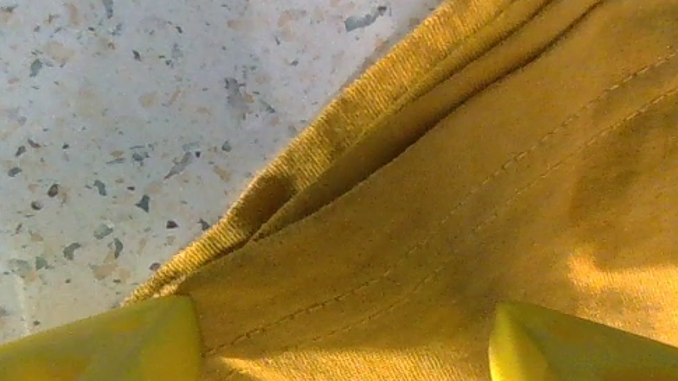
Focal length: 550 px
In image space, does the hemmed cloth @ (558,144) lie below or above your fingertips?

above

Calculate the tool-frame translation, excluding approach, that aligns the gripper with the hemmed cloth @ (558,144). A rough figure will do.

40 millimeters right; 24 millimeters up

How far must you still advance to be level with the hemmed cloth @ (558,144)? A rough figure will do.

22 millimeters

